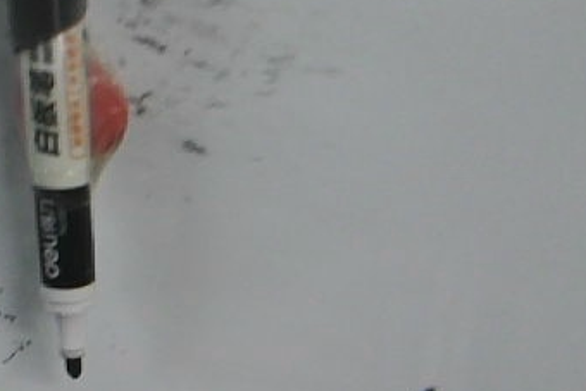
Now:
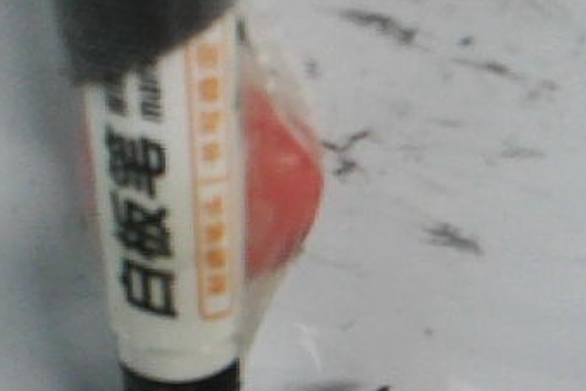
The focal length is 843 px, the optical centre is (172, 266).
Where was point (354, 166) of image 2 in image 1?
[144, 110]
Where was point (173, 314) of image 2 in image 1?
[58, 153]
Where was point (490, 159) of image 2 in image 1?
[204, 107]
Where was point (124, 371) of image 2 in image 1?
[35, 189]
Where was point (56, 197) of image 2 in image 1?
out of view
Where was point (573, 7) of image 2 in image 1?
[229, 38]
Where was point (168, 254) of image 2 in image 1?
[55, 124]
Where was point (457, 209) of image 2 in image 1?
[192, 132]
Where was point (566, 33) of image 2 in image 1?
[228, 49]
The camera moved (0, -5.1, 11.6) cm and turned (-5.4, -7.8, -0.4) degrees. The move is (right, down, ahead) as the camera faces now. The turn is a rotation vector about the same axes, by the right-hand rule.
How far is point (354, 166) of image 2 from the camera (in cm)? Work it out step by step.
Match in image 1: (144, 110)
Lens distortion: small
Corrected for the turn = (144, 110) rotated by (5.4, 7.8, 0.4) degrees = (261, 25)
Shift in y = 25 − 166 = -141 px
Pixels from centre = 25 − 266 = -241 px
Depth = (focal length × move down − pixels from centre × move ahead) / shift = (843 × (-5.1) − (-241) × 11.6) / (-141) = (-4299.3 − (-2795.6)) / (-141) = -1503.7 / (-141) = 10.7 cm
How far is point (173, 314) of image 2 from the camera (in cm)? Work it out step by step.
Match in image 1: (58, 153)
Lens distortion: small
Corrected for the turn = (58, 153) rotated by (5.4, 7.8, 0.4) degrees = (174, 72)
Shift in y = 72 − 314 = -242 px
Pixels from centre = 72 − 266 = -194 px
Depth = (focal length × move down − pixels from centre × move ahead) / shift = (843 × (-5.1) − (-194) × 11.6) / (-242) = (-4299.3 − (-2250.4)) / (-242) = -2048.9 / (-242) = 8.5 cm
